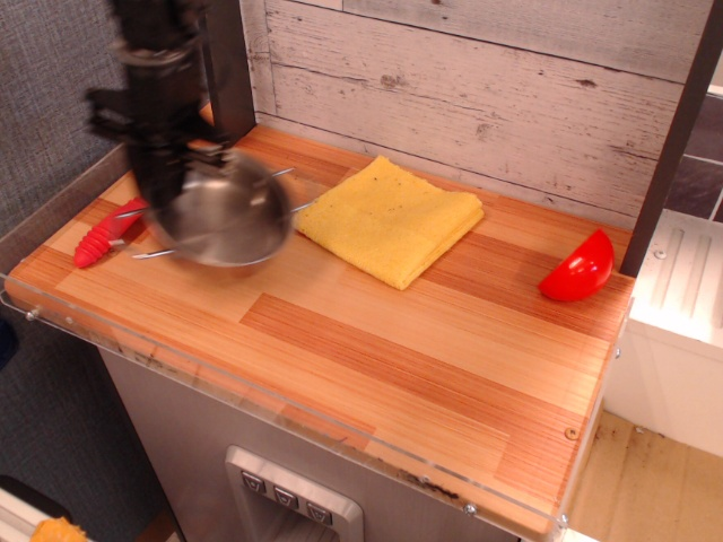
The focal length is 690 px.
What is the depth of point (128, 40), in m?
0.38
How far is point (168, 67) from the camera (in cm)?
39.1
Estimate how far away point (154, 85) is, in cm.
39.5
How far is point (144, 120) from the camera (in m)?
0.41
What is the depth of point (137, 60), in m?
0.38
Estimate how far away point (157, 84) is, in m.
0.39
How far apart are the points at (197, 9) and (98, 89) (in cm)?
8.9
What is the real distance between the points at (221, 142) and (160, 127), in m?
0.04
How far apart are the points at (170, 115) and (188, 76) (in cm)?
2.7
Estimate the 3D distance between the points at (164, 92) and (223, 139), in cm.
4.2
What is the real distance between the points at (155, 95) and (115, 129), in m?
0.05
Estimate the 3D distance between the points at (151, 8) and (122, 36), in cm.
2.7
